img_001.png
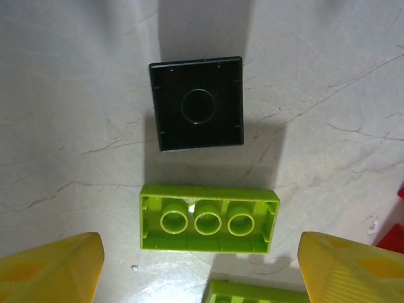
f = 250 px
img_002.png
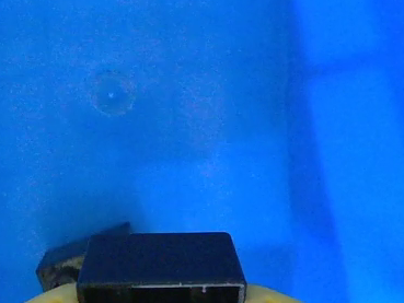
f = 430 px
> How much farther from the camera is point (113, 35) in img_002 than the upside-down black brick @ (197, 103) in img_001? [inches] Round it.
2 in
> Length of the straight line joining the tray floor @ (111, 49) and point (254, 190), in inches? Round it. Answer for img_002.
around 3 in
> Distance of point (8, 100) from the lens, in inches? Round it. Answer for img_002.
around 6 in
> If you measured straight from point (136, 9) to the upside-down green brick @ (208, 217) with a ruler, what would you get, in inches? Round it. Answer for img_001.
around 4 in
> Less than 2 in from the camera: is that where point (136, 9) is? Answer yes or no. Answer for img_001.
no
